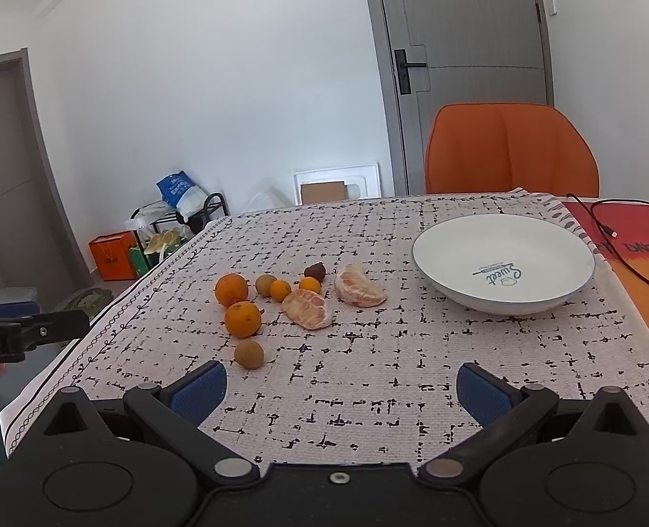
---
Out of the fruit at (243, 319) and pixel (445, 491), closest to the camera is pixel (445, 491).
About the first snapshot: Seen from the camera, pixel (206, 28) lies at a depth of 1.6 m.
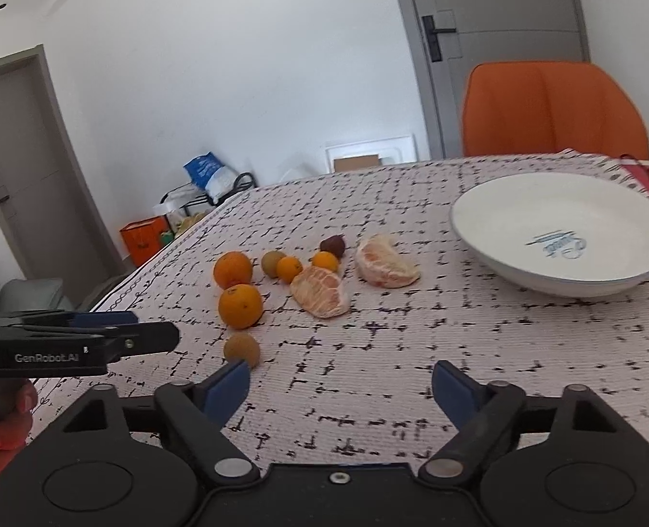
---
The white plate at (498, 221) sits 0.3 m from the camera.
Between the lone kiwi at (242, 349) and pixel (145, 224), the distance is 2.4 m.
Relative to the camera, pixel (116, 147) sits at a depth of 2.2 m.
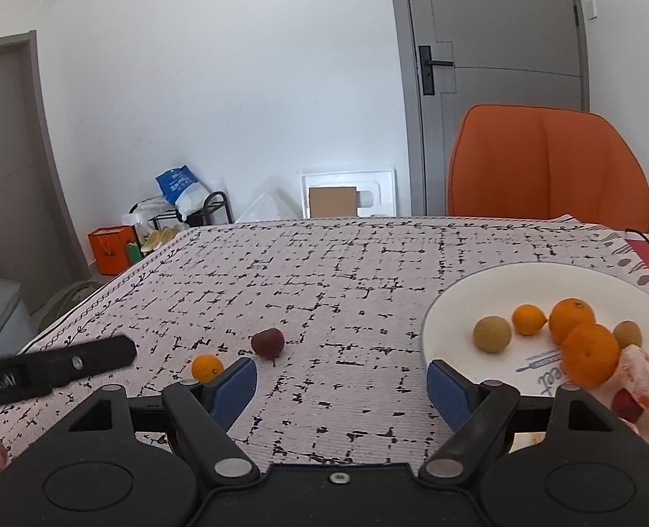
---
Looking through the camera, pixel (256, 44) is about 1.5 m away.
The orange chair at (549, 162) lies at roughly 0.6 m from the camera.
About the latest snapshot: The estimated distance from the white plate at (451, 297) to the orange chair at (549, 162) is 0.6 m.
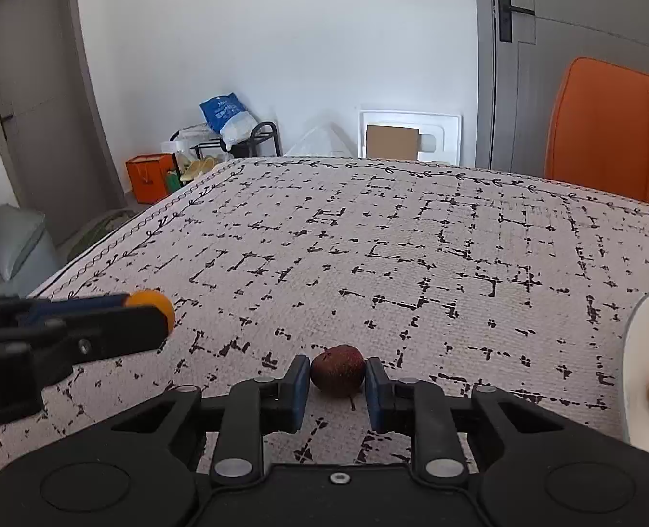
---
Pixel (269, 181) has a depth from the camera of 0.4 m.
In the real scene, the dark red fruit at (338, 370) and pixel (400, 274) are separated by 0.1 m, point to point.
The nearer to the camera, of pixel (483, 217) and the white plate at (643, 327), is the white plate at (643, 327).
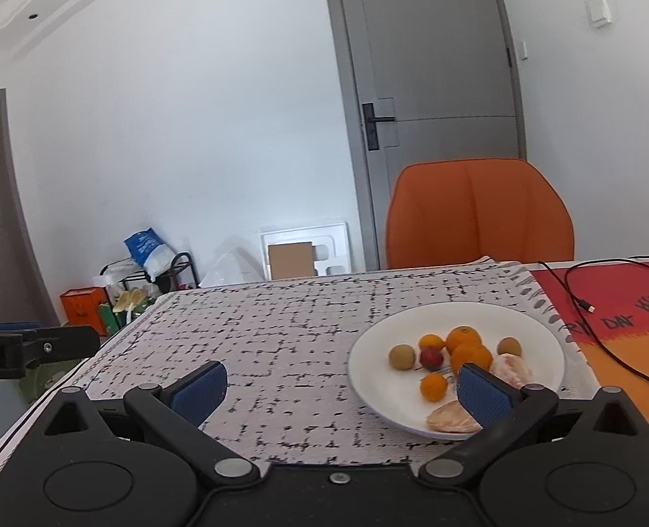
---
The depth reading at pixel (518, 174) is 0.8 m.
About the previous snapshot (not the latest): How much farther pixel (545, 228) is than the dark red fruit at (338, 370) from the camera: 0.1 m.
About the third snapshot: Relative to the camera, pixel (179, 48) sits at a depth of 1.6 m.
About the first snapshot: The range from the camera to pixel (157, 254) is 2.1 m.
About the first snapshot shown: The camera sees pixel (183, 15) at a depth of 1.6 m.
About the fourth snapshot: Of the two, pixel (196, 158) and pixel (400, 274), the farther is pixel (196, 158).
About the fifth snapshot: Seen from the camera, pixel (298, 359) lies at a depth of 0.4 m.
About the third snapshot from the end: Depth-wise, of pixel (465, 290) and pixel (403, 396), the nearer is pixel (403, 396).
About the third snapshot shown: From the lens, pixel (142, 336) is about 0.3 m away.
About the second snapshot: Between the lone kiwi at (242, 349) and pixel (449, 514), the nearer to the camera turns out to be pixel (449, 514).
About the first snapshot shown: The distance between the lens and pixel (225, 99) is 1.8 m.
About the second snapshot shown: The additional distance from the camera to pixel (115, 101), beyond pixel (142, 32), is 0.3 m.
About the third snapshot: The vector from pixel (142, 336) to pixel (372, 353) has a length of 0.2 m.
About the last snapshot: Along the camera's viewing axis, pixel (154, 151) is 1.9 m out.
